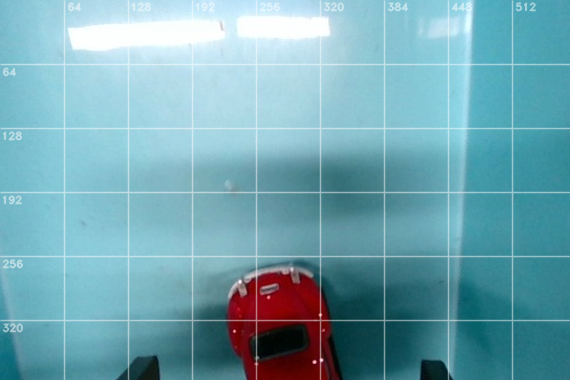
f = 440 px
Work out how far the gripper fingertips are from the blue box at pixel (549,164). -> roughly 11.8 centimetres
